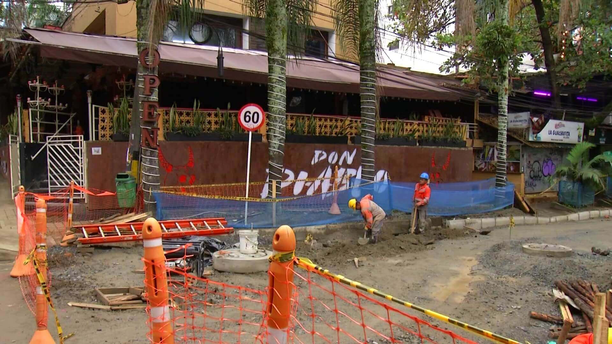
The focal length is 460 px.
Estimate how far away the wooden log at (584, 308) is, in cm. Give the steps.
Edge pixels: (573, 299), (593, 315)
Actual span ~ 33.3 cm
Span in pixels = sqrt((593 - 573)**2 + (315 - 299)**2) = 26 px
Depth = focal length * actual span / span in pixels = 460 * 33.3 / 26 = 589.2 cm
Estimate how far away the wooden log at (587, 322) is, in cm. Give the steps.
Edge pixels: (584, 312), (591, 332)
Actual span ~ 25.7 cm
Span in pixels = sqrt((591 - 584)**2 + (332 - 312)**2) = 21 px
Depth = focal length * actual span / span in pixels = 460 * 25.7 / 21 = 563.0 cm
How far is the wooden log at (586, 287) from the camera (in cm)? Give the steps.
Edge pixels: (575, 281), (594, 289)
Actual span ~ 29.7 cm
Span in pixels = sqrt((594 - 575)**2 + (289 - 281)**2) = 21 px
Depth = focal length * actual span / span in pixels = 460 * 29.7 / 21 = 650.6 cm
